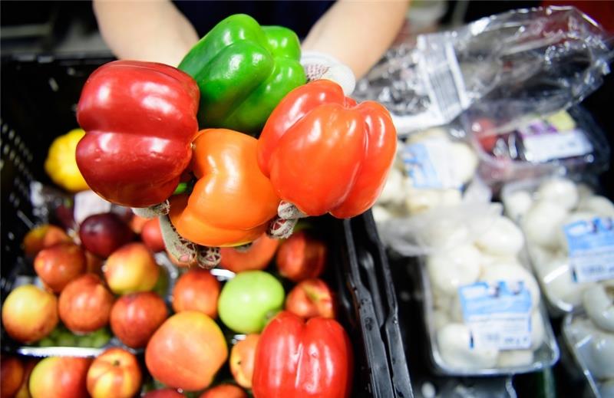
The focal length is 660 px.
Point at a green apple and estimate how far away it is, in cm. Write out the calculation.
Location: (250, 300)
Endpoints: (223, 322), (277, 280)
Size in the image = sqrt((277 - 223)**2 + (322 - 280)**2) = 68 px
Actual size ~ 6.2 cm
Distance = focal length * actual size / size in the image = 660 * 6.2 / 68 = 60.2 cm
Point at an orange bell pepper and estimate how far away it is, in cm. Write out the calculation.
Location: (224, 192)
Endpoints: (218, 245), (232, 130)
Size in the image = sqrt((232 - 218)**2 + (245 - 130)**2) = 116 px
Actual size ~ 7.9 cm
Distance = focal length * actual size / size in the image = 660 * 7.9 / 116 = 44.9 cm
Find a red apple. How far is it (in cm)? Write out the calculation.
Location: (186, 351)
Endpoints: (153, 376), (219, 327)
Size in the image = sqrt((219 - 153)**2 + (376 - 327)**2) = 82 px
Actual size ~ 7.2 cm
Distance = focal length * actual size / size in the image = 660 * 7.2 / 82 = 58.0 cm
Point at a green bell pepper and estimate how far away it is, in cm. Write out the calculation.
Location: (243, 72)
Endpoints: (199, 124), (283, 27)
Size in the image = sqrt((283 - 199)**2 + (124 - 27)**2) = 128 px
Actual size ~ 9.5 cm
Distance = focal length * actual size / size in the image = 660 * 9.5 / 128 = 49.0 cm
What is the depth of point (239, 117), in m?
0.499
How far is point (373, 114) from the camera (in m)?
0.436
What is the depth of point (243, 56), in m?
0.469
